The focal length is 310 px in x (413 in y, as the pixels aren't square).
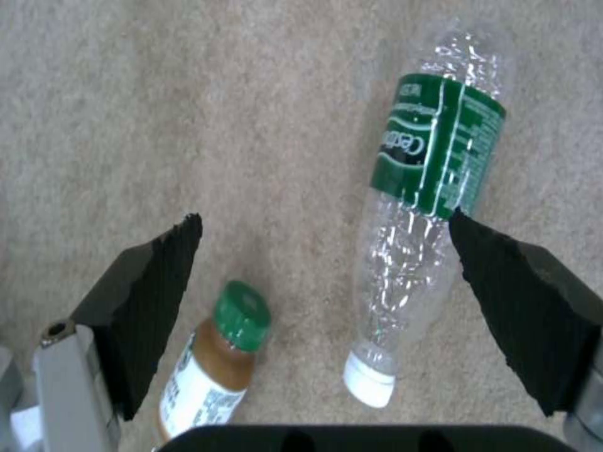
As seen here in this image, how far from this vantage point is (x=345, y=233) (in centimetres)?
23.6

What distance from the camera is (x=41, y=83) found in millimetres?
298

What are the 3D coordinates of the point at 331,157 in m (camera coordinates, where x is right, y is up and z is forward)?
(0.024, 0.041, 0.236)

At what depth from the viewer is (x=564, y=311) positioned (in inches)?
2.89

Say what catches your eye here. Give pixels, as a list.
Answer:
- crushed clear water bottle [421, 232]

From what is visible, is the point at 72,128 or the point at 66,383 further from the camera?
the point at 72,128

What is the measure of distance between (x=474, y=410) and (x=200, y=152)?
0.262 m

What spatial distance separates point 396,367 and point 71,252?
1.002 ft

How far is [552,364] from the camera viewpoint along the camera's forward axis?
0.077 meters

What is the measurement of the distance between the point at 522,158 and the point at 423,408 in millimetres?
151

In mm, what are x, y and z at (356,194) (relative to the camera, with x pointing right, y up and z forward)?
(43, 19, 233)

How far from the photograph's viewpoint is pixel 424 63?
18.1cm

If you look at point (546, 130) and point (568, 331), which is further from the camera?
point (546, 130)

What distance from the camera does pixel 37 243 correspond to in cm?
30.5

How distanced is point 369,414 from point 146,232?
224 millimetres

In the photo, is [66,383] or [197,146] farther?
[197,146]

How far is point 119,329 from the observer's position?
72mm

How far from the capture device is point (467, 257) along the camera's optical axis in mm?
113
